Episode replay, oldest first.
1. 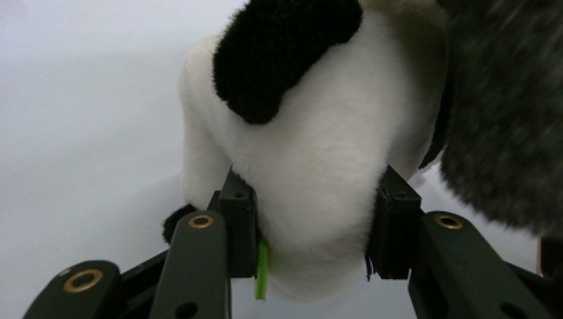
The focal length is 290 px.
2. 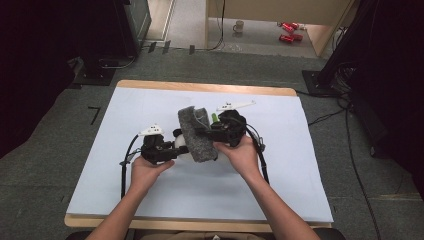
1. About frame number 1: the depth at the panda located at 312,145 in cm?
8.0
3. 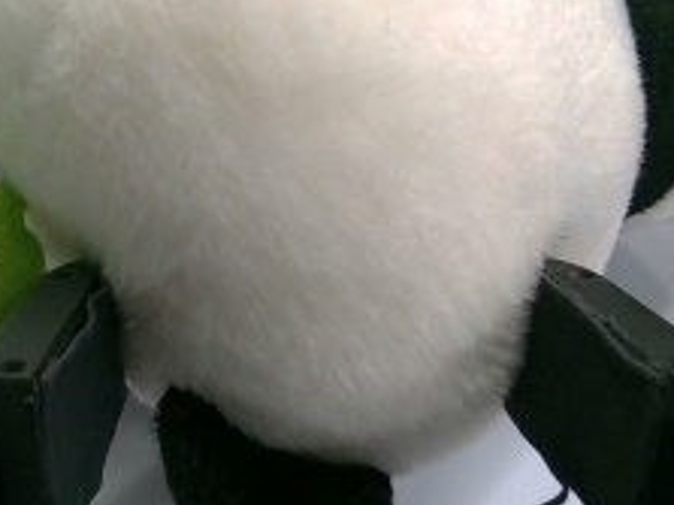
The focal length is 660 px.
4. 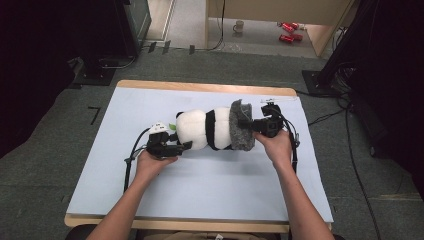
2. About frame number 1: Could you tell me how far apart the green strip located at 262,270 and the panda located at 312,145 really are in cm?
4.3
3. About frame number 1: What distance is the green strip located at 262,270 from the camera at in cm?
9.1
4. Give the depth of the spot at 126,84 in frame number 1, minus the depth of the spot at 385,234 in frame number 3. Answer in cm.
13.2
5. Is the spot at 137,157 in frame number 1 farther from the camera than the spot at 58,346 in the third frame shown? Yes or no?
yes
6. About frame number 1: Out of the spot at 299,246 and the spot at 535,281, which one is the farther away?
spot at 299,246
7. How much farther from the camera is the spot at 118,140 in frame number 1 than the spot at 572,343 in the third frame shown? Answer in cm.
9.9
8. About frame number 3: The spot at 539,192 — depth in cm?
8.9
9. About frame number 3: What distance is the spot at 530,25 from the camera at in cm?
8.3
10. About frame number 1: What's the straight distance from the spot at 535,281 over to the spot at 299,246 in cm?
5.5
